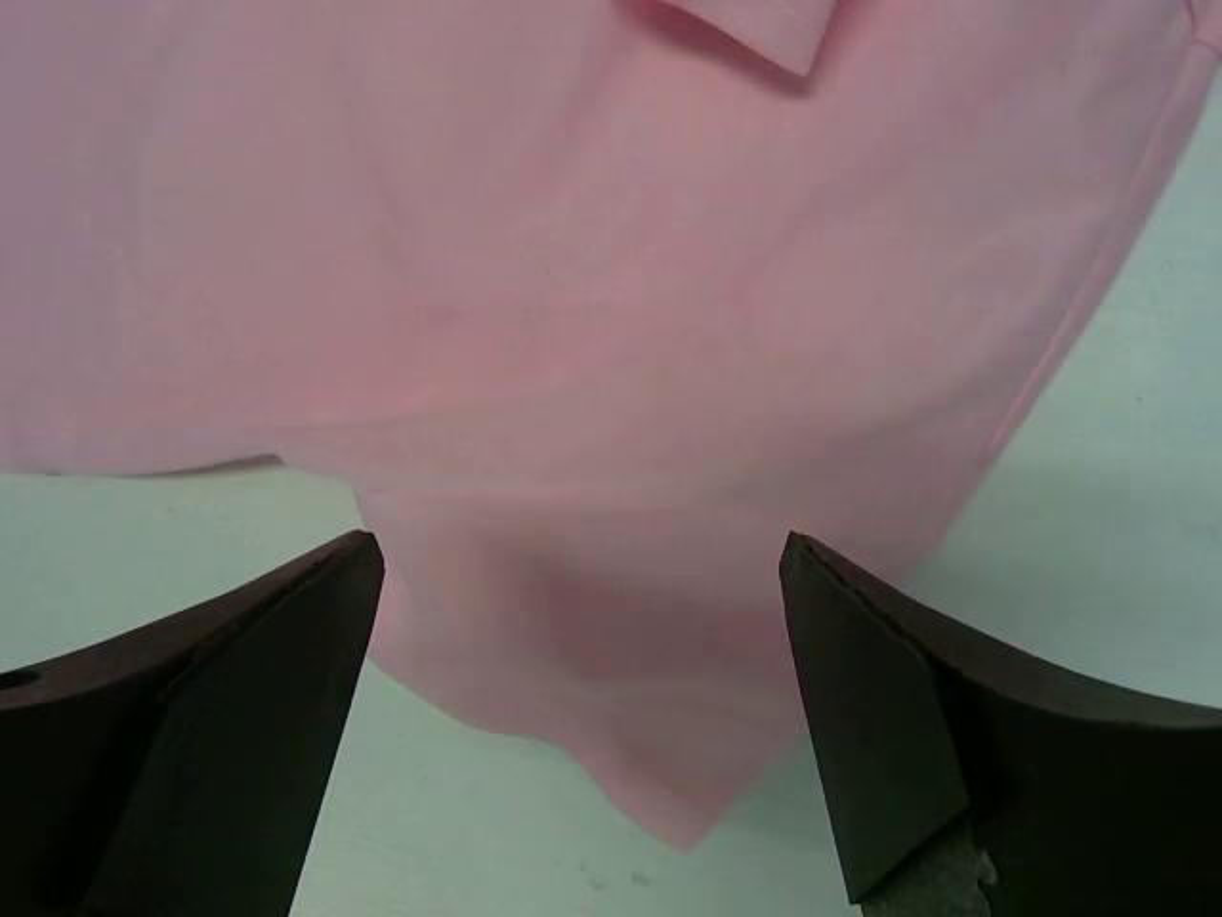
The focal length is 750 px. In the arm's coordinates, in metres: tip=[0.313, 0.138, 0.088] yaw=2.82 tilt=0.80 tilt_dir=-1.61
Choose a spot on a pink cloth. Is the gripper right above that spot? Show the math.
Pink cloth: pixel (631, 291)
Spot straight below the gripper: (659, 494)
Offset right in the picture ≈ -0.009 m
Offset up in the picture ≈ 0.059 m
Picture right, in the arm's axes = (cos(yaw), sin(yaw)) = (cos(2.82), sin(2.82)) = (-0.949, 0.316)
Picture up, in the arm's axes = (-sin(yaw), cos(yaw)) = (-0.316, -0.949)
Move = offset right · picture right + offset up · picture up = -0.009 · (-0.949, 0.316) + 0.059 · (-0.316, -0.949) = (-0.010, -0.059) m
New position = tip + move = (0.313, 0.138) + (-0.010, -0.059) = (0.303, 0.079) m
Distance to move = √((-0.010)² + (-0.059)²) = 0.060 m
Lined up (within 0.02 m)? 0.060 ≥ 0.02, so no
